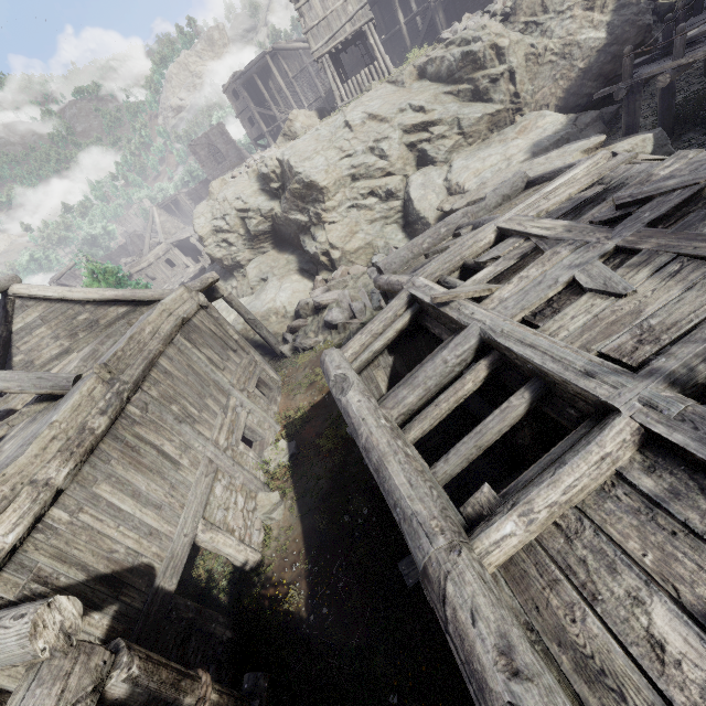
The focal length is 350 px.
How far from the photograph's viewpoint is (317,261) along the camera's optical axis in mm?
17281

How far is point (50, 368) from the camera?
11.8 m

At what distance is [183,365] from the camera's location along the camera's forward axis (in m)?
9.20

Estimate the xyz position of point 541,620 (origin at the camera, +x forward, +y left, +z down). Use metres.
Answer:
(2.59, -1.38, 1.96)

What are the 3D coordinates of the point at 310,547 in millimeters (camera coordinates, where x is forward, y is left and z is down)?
(7750, 932, 4275)

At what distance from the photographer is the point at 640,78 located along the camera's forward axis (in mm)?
9625

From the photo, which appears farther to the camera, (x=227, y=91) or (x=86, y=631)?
(x=227, y=91)

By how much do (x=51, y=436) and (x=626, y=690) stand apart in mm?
7389

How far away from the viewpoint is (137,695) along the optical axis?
3.15 m

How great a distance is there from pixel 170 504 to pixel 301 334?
8.45 metres

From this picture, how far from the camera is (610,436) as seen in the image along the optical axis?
9.59 feet

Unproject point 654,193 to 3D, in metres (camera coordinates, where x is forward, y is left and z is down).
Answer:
(5.03, -4.30, -2.27)

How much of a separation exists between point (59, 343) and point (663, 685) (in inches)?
593

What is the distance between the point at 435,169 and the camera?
50.2ft

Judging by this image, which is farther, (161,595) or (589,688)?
(161,595)

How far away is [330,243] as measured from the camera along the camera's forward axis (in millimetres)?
15828

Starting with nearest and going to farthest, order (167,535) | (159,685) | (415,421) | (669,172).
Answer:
(159,685) < (415,421) < (669,172) < (167,535)

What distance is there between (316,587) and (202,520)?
2681 mm

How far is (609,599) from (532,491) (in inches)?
32.7

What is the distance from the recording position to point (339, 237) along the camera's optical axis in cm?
1570

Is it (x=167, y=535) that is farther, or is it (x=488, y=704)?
(x=167, y=535)

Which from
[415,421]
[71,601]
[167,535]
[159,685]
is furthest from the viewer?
[167,535]

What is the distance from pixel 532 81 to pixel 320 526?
19.8m
